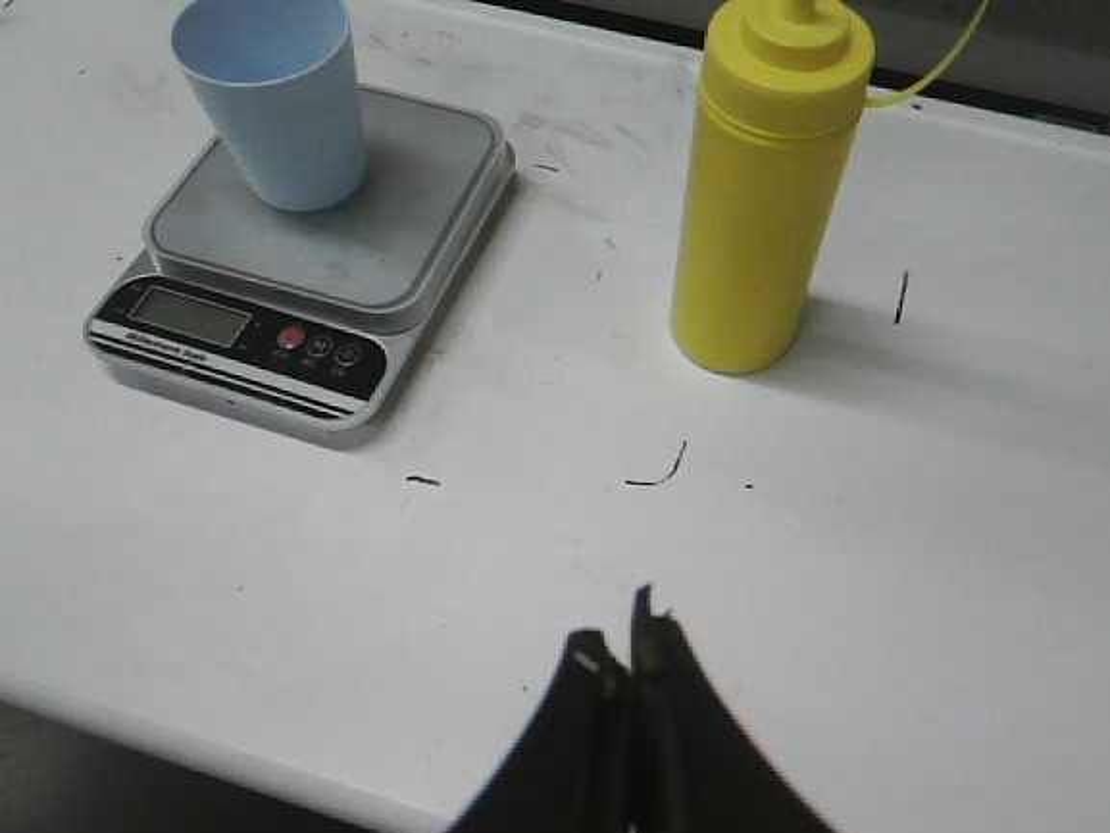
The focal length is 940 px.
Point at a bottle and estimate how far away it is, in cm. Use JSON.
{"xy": [789, 62], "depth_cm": 33.0}
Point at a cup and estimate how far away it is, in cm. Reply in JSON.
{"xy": [262, 120], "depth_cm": 40.2}
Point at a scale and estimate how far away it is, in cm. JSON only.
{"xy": [254, 312], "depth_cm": 44.8}
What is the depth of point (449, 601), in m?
0.397
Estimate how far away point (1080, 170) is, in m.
0.552
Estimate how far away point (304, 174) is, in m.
0.437
